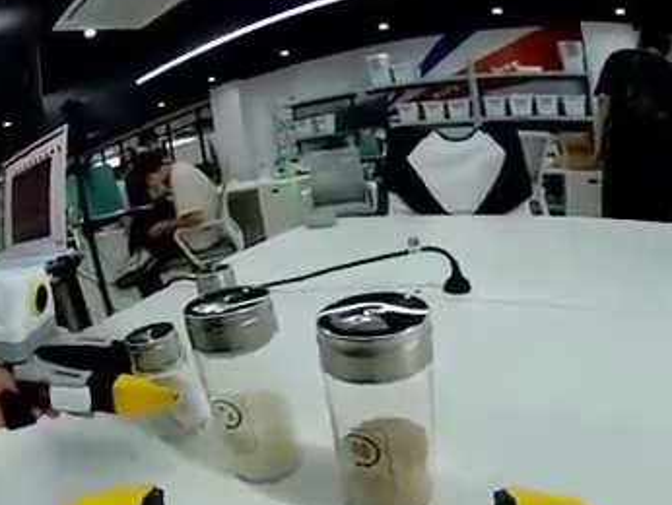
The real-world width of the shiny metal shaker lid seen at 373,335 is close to 4.8 centimeters.
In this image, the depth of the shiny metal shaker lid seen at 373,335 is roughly 16.6 centimeters.
